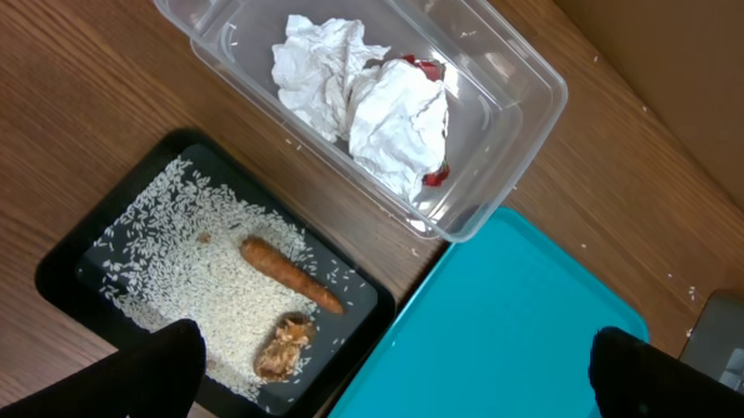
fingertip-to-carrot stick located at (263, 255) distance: 12 inches.
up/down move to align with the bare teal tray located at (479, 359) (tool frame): Down by 12 inches.
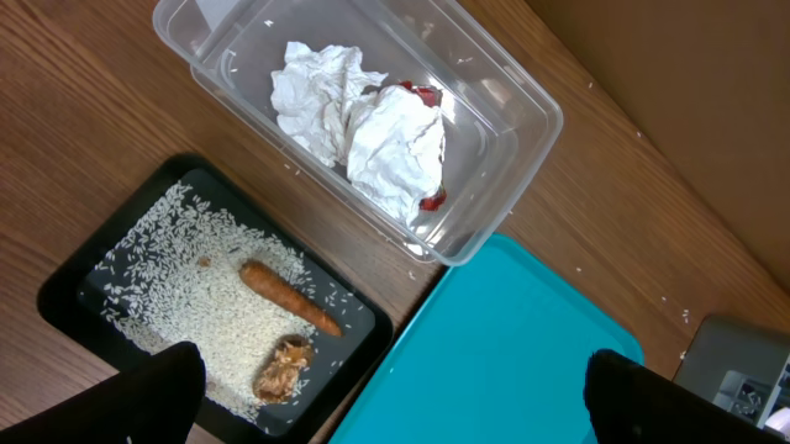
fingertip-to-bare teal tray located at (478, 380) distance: 16 inches.
